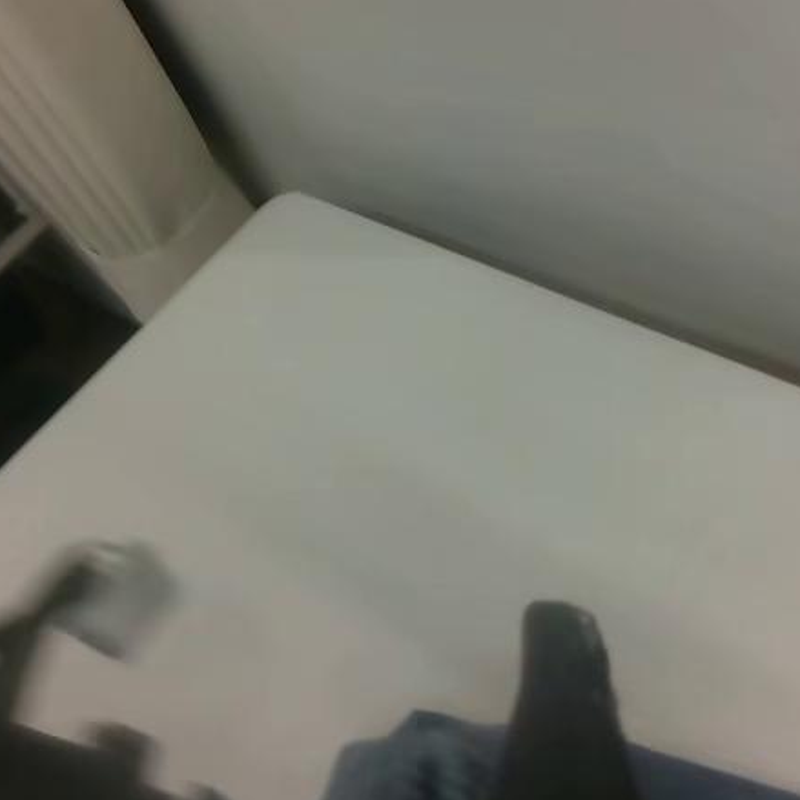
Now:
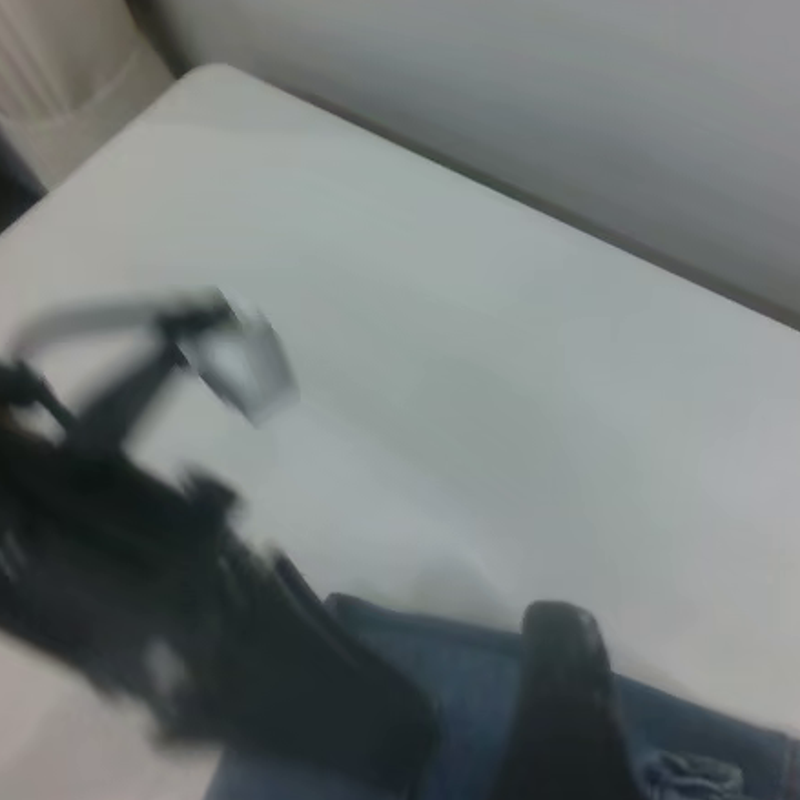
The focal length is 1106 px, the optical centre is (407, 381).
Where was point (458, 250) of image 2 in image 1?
[532, 360]
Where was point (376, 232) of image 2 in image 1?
[451, 346]
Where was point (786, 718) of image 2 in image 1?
out of view
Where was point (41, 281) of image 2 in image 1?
[133, 410]
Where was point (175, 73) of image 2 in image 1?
[253, 204]
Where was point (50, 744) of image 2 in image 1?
out of view
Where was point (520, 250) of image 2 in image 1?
[594, 357]
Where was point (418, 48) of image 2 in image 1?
[482, 169]
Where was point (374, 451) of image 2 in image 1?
[461, 564]
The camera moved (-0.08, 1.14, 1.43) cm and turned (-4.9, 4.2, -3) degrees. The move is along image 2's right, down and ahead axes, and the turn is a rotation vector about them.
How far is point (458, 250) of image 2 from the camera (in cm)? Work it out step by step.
Same point in image 1: (532, 360)
Lens distortion: small
Corrected for the turn = (532, 360) rotated by (4.9, -4.2, 3) degrees = (454, 270)
Parallax in y = 270 − 250 = 20 px
Pixels from centre = 270 − 381 = -111 px
Depth = (focal length × move down − pixels from centre × move ahead) ÷ parallax = (1106 × 1.14 − (-111) × 1.43) ÷ 20 = (1260.84 − (-158.73)) ÷ 20 = 1419.57 ÷ 20 = 71.0 cm
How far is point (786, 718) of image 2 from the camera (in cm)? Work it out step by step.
Same point in image 1: out of view, so can't triangulate
Depth ≈ 47.7 cm
